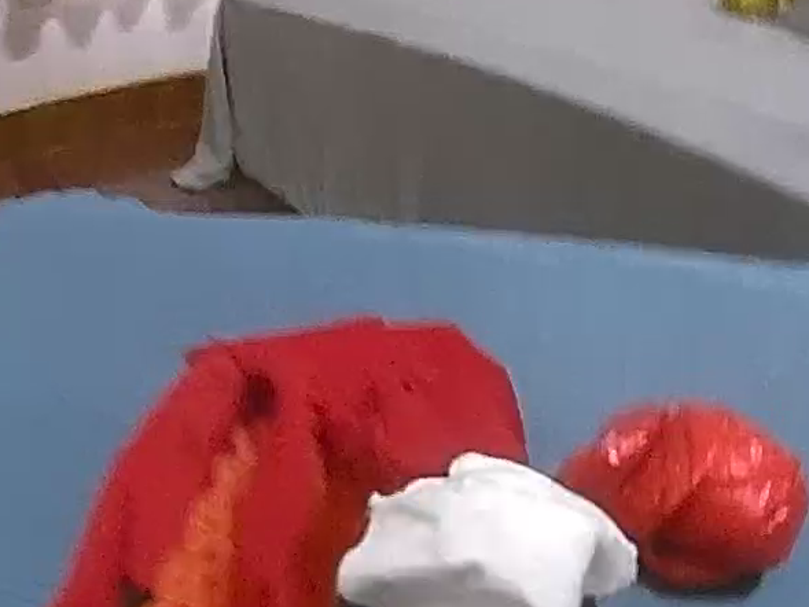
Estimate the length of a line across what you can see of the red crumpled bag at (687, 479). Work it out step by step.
Physical span ≈ 6.4 cm
Edge pixels: (629, 410), (767, 574)
Span in the image = √((767 - 629)² + (574 - 410)²) = 214 px
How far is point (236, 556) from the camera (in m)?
0.171
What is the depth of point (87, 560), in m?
0.202
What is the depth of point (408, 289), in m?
0.385
